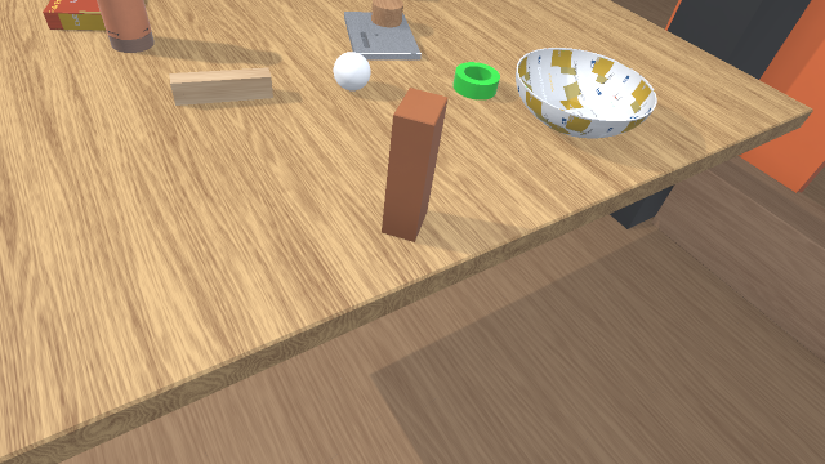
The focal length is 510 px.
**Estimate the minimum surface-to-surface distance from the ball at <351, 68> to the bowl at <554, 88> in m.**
approx. 0.15 m

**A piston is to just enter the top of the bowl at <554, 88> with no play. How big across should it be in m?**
approx. 0.14 m

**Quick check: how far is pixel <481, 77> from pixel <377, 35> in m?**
approx. 0.15 m

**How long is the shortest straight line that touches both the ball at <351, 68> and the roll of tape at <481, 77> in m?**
approx. 0.10 m

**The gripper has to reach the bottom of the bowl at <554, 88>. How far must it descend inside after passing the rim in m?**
approx. 0.04 m

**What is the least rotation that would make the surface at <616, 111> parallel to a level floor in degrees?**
approx. 37 degrees

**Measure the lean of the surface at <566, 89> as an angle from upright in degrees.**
approx. 55 degrees

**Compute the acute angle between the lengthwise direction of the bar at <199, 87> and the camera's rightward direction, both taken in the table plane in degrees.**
approx. 19 degrees

